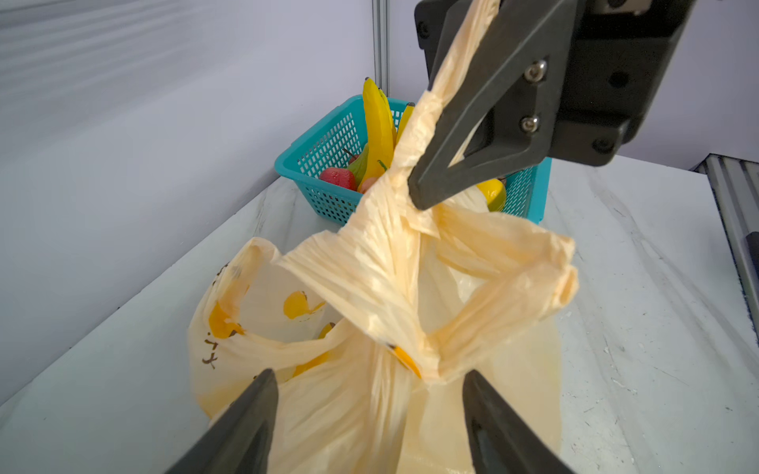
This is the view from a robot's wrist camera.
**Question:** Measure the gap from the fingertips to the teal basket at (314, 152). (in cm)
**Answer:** 40.5

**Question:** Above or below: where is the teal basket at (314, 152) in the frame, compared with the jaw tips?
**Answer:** above

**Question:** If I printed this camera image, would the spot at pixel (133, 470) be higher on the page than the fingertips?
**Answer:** no

